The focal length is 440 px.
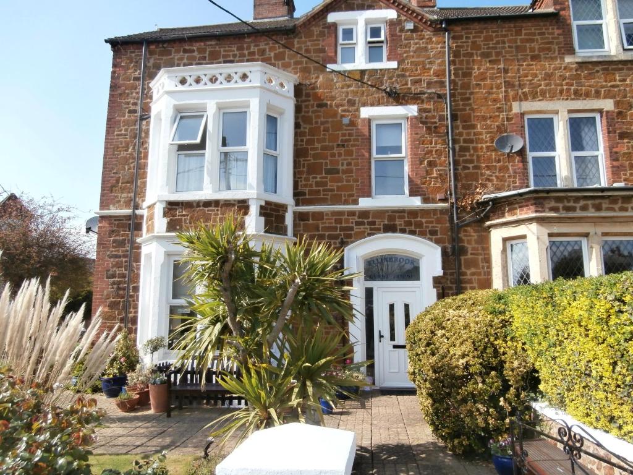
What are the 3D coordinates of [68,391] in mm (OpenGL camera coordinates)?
(-2871, -1784, -5070)

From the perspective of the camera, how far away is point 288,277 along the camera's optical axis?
506cm

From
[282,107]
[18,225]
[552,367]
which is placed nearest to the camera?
[552,367]

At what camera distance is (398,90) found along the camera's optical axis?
10117 mm

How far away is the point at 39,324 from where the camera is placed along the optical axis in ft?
15.4

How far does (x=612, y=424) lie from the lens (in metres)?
3.75

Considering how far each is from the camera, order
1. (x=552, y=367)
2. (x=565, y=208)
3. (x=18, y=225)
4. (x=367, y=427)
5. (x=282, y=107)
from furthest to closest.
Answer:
(x=18, y=225) > (x=282, y=107) > (x=565, y=208) > (x=367, y=427) > (x=552, y=367)

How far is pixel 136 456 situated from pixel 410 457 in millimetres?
3329

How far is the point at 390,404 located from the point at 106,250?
706 centimetres

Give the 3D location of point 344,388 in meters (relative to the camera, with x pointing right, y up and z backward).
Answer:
(0.51, -2.75, -8.02)

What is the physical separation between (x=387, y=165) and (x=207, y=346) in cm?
637

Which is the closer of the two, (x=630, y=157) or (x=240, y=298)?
(x=240, y=298)

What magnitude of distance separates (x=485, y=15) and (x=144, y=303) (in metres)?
10.3

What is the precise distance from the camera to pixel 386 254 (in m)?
9.66

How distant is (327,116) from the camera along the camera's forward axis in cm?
1016

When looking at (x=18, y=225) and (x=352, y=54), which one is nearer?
(x=352, y=54)

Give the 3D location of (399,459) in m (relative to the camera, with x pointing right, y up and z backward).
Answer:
(0.98, -2.63, -5.20)

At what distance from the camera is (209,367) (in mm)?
8250

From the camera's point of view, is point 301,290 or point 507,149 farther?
point 507,149

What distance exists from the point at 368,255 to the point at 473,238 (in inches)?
89.3

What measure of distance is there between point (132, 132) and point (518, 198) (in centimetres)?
883

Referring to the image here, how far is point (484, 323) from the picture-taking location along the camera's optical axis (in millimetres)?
5426

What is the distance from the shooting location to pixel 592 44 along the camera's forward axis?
10.1 meters
